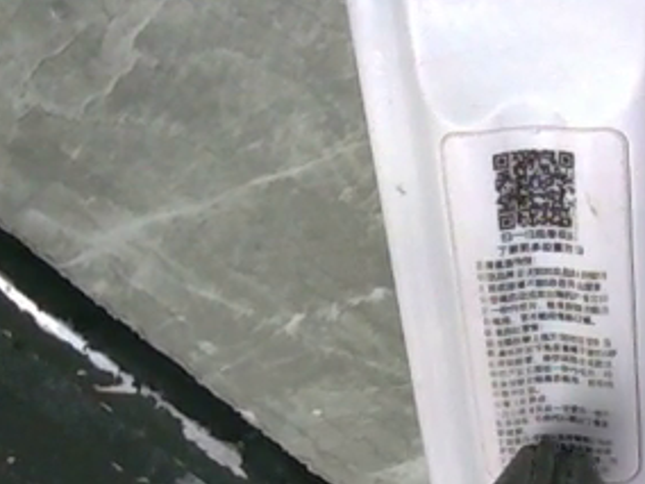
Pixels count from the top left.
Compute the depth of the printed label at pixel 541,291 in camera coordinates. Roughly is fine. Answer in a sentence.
I'd say 0.13m.
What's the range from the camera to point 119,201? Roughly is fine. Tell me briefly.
Somewhere near 0.18m.
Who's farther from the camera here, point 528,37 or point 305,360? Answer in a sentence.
Point 305,360 is further.
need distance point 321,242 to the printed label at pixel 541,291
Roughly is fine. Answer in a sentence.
It comes to 0.05m.
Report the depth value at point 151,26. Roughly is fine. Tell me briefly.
Depth: 0.16m.
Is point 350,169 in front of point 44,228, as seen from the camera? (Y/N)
Y
